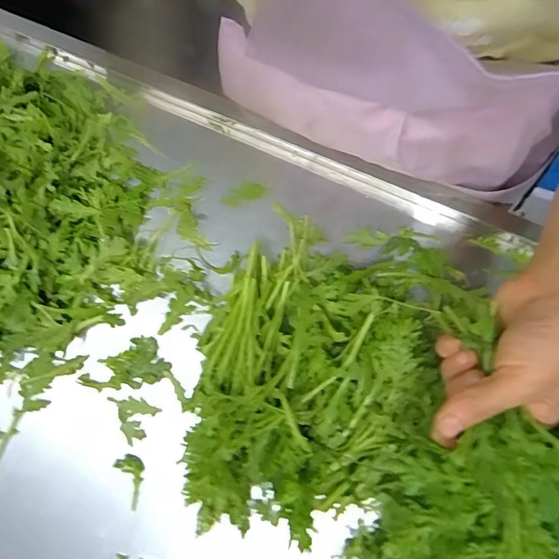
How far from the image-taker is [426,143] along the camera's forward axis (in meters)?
0.340

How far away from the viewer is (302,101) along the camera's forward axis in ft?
1.140

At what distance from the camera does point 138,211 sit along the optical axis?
432 millimetres

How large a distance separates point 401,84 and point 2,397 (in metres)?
0.422

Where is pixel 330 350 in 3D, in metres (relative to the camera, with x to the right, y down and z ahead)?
(0.041, 0.053, 0.392)

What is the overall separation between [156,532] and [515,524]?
0.274 metres

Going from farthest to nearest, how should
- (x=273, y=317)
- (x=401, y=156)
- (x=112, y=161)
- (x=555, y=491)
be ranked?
(x=112, y=161)
(x=273, y=317)
(x=401, y=156)
(x=555, y=491)

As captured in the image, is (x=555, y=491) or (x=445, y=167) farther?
(x=445, y=167)

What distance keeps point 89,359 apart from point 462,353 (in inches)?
12.32

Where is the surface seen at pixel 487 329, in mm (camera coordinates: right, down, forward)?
(130, 27, 305)

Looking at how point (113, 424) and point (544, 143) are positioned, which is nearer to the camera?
point (544, 143)

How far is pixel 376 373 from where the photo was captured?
14.93 inches

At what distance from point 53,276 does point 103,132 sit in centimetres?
15.2

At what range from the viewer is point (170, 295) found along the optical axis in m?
0.427

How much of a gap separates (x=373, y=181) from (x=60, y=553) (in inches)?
16.40

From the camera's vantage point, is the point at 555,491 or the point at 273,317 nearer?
the point at 555,491

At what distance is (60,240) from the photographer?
0.407m

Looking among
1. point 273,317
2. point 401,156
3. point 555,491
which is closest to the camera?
point 555,491

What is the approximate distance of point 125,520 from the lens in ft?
1.347

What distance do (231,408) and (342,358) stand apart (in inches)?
3.75

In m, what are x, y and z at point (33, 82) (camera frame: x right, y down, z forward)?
(-0.259, -0.209, 0.444)

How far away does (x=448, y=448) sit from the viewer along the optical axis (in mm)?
299

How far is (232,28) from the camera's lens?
0.353 m
